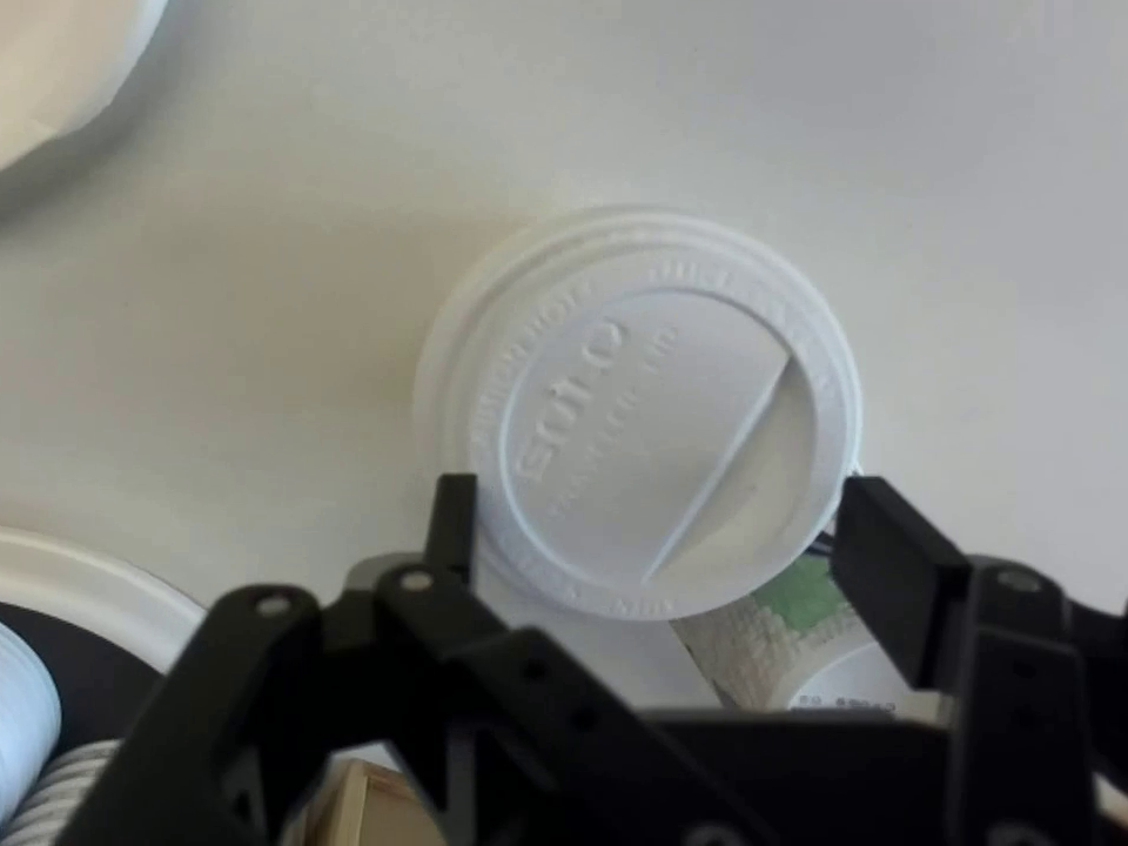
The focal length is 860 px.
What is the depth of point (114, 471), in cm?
30.3
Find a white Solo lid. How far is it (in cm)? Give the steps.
Position in the image: (638, 385)
Edges: (528, 233), (754, 588)
Apparent span = √((754 - 528)² + (588 - 233)²) = 421 px
Actual span ≈ 8.6 cm
Depth = focal length × actual span / apparent span = 860 × 8.6 / 421 = 17.6 cm
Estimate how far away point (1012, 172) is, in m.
0.28
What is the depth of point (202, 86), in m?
0.26
